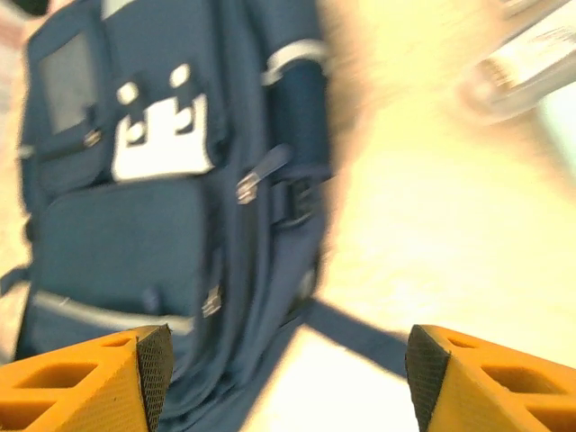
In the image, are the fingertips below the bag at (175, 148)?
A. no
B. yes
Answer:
B.
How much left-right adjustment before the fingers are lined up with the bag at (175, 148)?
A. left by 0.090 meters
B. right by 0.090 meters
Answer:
A.
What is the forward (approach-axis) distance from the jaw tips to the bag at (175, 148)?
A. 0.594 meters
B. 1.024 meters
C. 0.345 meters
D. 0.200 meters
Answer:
D.
